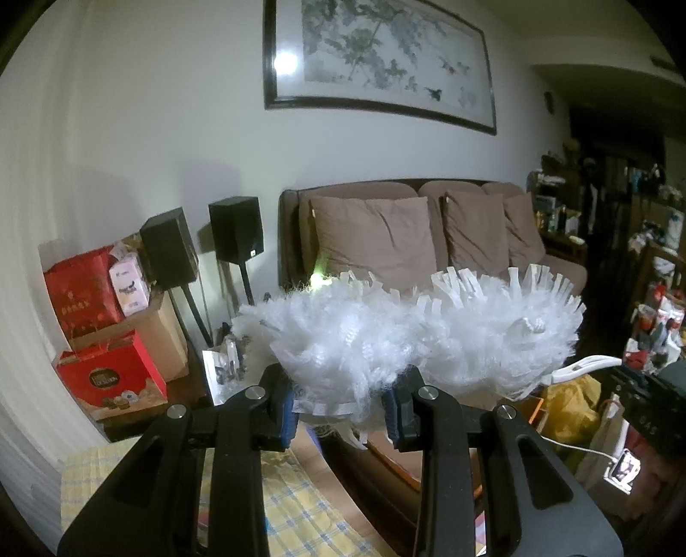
depth from camera for the surface at (x=560, y=240)
Report lengths in cm.
148.0 cm.
The surface at (x=439, y=355) or the surface at (x=184, y=86): which one is farther away from the camera?
The surface at (x=184, y=86).
Looking at this photo, is the surface at (x=124, y=294) farther from the camera than the surface at (x=341, y=105)?
No.
Please report the distance between the lens and the surface at (x=423, y=310). Report lengths in cm.
12.2 cm.
Need depth of the surface at (x=176, y=166) from the camera. Report lengths in cm.
84.4 cm.
Calculate the distance from the surface at (x=176, y=166) to the surface at (x=341, y=105). Report lengths in cm.
77.8 cm.
